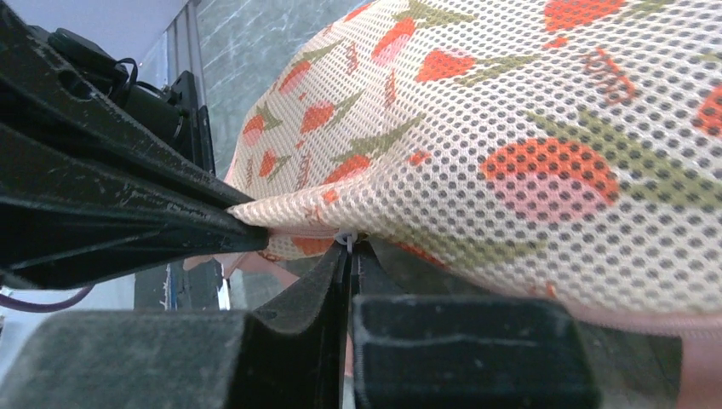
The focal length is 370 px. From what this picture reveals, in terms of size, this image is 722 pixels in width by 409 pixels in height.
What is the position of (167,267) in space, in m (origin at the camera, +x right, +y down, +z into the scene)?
(-0.168, 0.054, 0.307)

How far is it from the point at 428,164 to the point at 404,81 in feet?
0.149

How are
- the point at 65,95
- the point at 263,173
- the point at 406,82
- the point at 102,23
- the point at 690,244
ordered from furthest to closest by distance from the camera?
1. the point at 102,23
2. the point at 263,173
3. the point at 406,82
4. the point at 65,95
5. the point at 690,244

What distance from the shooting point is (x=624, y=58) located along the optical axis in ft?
0.320

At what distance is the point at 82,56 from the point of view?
0.285m

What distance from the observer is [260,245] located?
14.8cm

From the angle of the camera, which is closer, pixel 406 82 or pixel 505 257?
pixel 505 257

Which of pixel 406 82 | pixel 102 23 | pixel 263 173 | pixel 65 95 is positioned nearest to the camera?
pixel 65 95

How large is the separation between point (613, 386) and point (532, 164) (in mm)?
83

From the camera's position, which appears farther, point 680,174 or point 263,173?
point 263,173

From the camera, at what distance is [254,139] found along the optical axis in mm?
215

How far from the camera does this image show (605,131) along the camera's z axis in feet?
0.298

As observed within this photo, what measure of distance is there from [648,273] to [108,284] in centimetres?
44.2

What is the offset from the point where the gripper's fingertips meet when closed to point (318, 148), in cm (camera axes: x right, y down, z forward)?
(-1.7, -4.3, 2.0)

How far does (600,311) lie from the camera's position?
0.085m

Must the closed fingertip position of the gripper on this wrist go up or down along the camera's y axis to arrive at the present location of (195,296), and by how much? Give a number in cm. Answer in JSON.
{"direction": "down", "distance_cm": 5.2}

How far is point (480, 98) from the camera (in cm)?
11.1

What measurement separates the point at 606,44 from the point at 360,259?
0.094m

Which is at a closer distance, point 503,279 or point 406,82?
point 503,279

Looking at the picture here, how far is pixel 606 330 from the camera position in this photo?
4.97 inches

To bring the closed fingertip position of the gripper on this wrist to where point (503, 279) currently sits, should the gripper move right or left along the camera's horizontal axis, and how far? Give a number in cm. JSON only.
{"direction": "right", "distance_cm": 4.1}

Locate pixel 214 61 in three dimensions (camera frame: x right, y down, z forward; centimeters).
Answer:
(-17.6, -16.2, 42.1)

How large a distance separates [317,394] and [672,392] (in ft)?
0.382

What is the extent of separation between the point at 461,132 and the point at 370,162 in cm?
3.8

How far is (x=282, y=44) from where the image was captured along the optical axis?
33.8 cm

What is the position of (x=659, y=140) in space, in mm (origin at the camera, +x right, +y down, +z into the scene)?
(68, -15, 85)

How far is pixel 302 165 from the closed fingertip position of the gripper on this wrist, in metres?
0.050
